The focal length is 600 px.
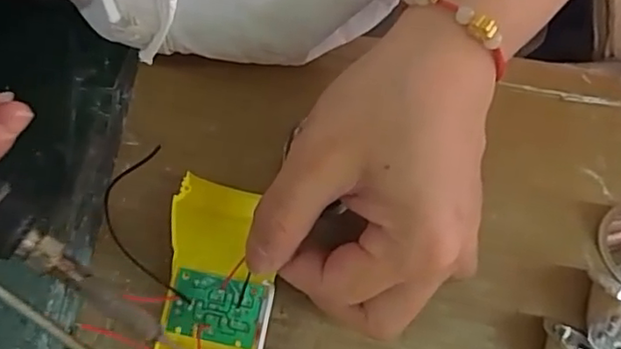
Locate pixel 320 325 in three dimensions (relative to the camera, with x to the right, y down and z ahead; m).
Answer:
(0.002, 0.065, 0.268)

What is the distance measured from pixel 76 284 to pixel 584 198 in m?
0.230

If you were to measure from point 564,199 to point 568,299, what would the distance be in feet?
0.149

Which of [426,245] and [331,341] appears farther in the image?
[331,341]

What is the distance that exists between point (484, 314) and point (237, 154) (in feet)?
0.429

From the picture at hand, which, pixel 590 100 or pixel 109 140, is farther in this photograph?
pixel 590 100

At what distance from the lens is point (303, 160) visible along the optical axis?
0.691 ft

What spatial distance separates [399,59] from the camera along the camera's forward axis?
0.208 m

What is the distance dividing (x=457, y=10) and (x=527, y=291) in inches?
5.56

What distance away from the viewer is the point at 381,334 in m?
0.234

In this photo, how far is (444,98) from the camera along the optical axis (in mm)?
210

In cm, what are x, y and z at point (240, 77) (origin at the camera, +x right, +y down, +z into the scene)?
(-3.5, -4.8, 28.9)

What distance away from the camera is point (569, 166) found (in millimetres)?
303

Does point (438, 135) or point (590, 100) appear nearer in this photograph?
point (438, 135)

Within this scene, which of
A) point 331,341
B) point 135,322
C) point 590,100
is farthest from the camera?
point 590,100

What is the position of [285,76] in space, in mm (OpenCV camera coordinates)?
(-13, -49, 295)

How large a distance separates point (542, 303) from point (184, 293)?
6.26 inches

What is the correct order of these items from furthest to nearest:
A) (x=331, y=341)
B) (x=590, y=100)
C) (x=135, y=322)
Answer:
(x=590, y=100), (x=331, y=341), (x=135, y=322)

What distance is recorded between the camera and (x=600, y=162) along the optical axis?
0.304 metres

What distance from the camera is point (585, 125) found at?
0.306 metres

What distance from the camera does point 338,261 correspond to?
219 mm

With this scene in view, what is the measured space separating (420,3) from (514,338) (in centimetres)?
15.4

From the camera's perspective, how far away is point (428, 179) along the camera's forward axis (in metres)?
0.206
